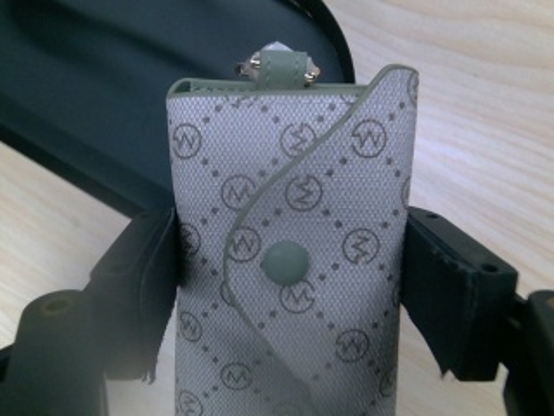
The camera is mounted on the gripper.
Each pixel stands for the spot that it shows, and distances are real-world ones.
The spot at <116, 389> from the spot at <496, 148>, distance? approx. 271mm
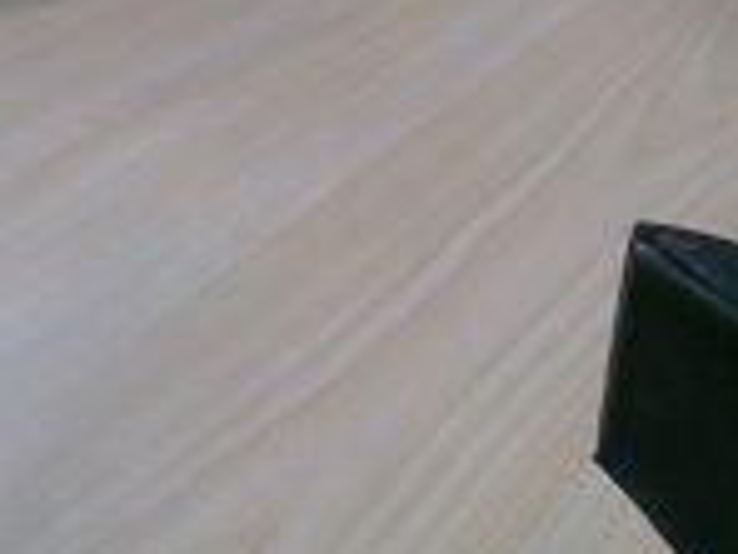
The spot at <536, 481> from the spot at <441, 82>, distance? approx. 95mm
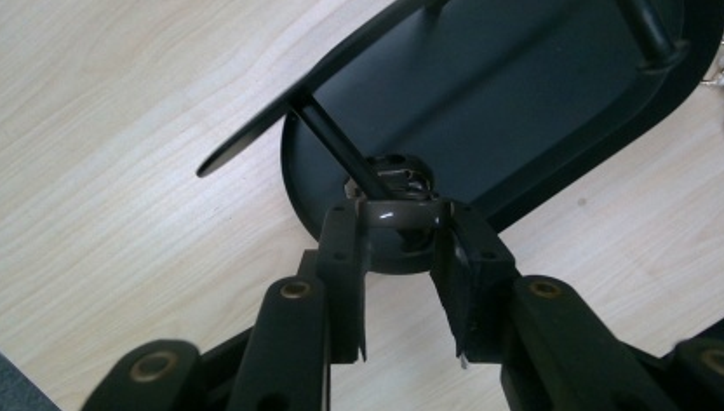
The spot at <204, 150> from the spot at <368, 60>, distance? approx. 123mm
